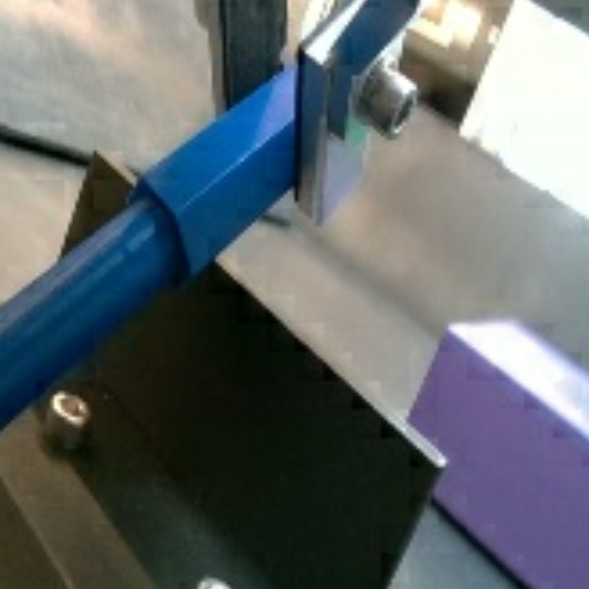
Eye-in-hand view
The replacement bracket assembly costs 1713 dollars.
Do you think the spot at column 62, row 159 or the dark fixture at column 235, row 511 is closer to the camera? dark fixture at column 235, row 511
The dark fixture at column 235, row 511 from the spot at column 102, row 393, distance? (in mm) 47
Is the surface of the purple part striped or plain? Plain
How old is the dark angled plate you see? I can't tell its age from the picture.
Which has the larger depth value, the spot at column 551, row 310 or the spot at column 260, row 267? spot at column 551, row 310
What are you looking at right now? I see a blue rod with a squared end next to a metal bracket, along with a dark angled plate, a purple block-shaped part and some bolts.
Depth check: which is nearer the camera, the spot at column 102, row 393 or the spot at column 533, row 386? spot at column 102, row 393
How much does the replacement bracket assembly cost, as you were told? 1713 dollars
